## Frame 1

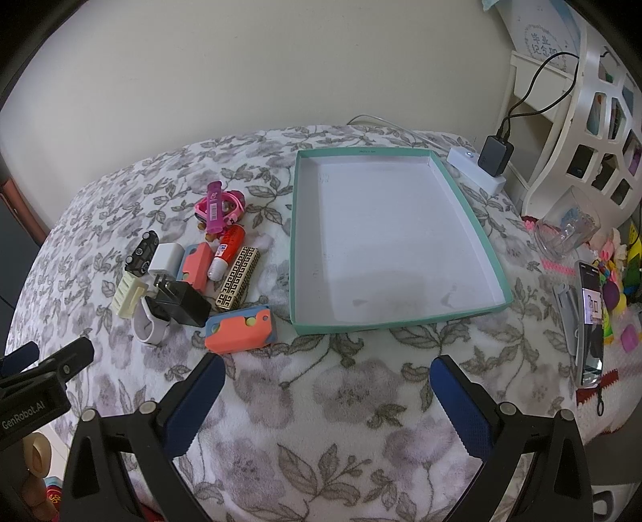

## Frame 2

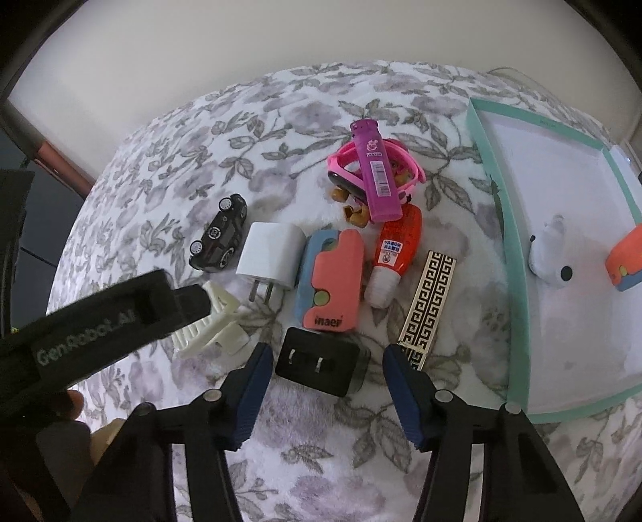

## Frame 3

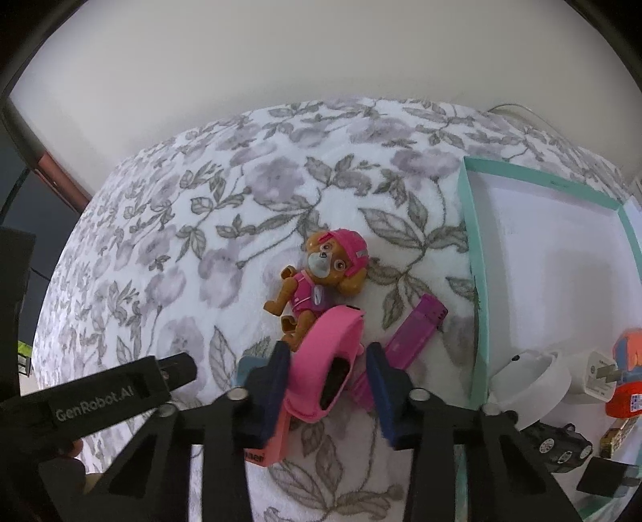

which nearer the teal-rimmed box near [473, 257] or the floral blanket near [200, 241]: the teal-rimmed box
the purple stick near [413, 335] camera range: 14.0 cm
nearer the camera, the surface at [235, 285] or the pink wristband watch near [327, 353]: the pink wristband watch near [327, 353]
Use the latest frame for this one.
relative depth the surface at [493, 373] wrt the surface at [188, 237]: -11.4 cm
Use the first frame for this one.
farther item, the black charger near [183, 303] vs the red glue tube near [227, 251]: the red glue tube
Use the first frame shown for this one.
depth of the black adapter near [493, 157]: 29.9 cm
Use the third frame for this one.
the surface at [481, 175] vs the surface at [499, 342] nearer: the surface at [499, 342]
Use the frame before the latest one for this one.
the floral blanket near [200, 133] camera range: 31.4 cm
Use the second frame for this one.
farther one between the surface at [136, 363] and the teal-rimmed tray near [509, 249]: the surface at [136, 363]
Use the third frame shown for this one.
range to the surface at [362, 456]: 12.3 cm
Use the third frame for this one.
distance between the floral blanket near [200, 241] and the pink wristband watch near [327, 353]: 19.1 cm
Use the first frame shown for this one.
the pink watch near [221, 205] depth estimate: 27.6 cm
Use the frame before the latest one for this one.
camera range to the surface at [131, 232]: 27.3 cm
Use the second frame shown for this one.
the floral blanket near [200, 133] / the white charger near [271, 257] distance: 32.0 cm
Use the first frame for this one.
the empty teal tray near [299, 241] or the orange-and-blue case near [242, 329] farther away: the empty teal tray
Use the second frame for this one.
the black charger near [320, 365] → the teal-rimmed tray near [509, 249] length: 15.1 cm
